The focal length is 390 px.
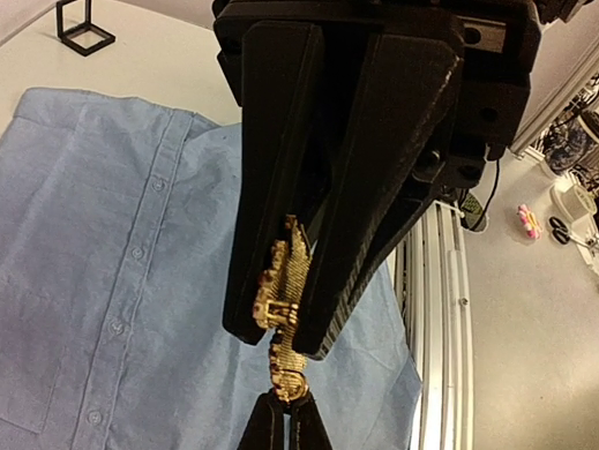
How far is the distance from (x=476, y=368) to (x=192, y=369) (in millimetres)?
343

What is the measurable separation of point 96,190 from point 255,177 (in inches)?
15.19

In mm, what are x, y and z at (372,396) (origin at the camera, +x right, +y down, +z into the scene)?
(77, 180, 382)

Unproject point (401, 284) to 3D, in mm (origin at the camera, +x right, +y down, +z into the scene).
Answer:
(132, 77, 495)

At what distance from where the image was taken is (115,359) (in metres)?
0.319

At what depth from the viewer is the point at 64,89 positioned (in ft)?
1.501

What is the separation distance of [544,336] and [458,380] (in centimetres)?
21.0

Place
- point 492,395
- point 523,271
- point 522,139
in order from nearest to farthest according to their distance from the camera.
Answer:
point 492,395 < point 523,271 < point 522,139

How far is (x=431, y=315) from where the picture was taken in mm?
467

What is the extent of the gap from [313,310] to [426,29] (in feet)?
0.233

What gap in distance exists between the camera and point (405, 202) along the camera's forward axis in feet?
0.394

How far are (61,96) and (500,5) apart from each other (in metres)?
0.538

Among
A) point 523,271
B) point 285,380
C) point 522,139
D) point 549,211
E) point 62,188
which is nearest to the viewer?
point 285,380

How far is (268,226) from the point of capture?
3.47 inches

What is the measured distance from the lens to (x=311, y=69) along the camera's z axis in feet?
0.299

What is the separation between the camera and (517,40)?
90 mm

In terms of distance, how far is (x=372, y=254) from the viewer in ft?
0.358

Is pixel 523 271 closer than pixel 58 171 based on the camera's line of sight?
No

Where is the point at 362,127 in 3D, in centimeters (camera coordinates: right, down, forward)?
(1.4, -2.1, 8.3)

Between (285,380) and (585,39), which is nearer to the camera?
(285,380)

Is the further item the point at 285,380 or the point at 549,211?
the point at 549,211

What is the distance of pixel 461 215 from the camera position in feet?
1.962

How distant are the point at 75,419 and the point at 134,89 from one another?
0.446 meters
